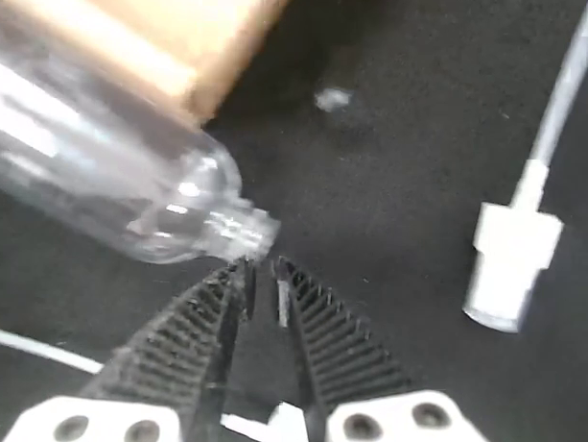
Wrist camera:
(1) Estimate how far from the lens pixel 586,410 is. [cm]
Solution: 17
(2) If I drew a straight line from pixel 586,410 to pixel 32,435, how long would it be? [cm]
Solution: 19
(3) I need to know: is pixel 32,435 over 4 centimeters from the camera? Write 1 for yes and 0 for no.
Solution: 1
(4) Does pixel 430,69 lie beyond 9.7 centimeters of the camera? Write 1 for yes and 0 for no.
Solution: 1
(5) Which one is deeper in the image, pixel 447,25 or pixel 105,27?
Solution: pixel 447,25
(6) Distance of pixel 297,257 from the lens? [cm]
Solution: 16
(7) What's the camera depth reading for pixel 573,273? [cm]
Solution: 17
